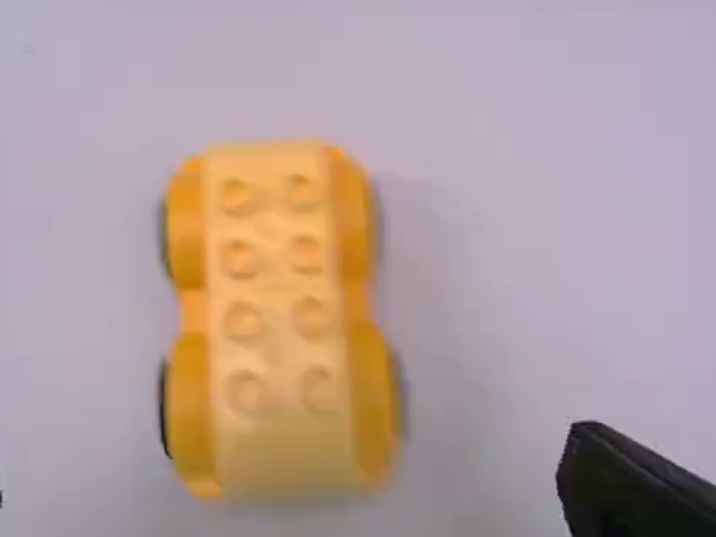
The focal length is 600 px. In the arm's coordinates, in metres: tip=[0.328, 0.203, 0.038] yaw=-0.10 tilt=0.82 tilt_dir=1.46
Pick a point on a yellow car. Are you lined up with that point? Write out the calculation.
Yellow car: at (286, 327)
Spot straight below the gripper: (278, 462)
Error right in the picture ≈ 0.003 m
Error up in the picture ≈ 0.030 m
Picture right, in the arm's axes = (cos(yaw), sin(yaw)) = (cos(-0.10), sin(-0.10)) = (0.995, -0.100)
Picture up, in the arm's axes = (-sin(yaw), cos(yaw)) = (0.100, 0.995)
Move = error right · picture right + error up · picture up = 0.003 · (0.995, -0.100) + 0.030 · (0.100, 0.995) = (0.006, 0.030) m
Goal = tip + move = (0.328, 0.203) + (0.006, 0.030) = (0.334, 0.233) m
Length of the move = √(0.006² + 0.030²) = 0.031 m
Lined up (within 0.02 m)? 0.031 ≥ 0.02, so no
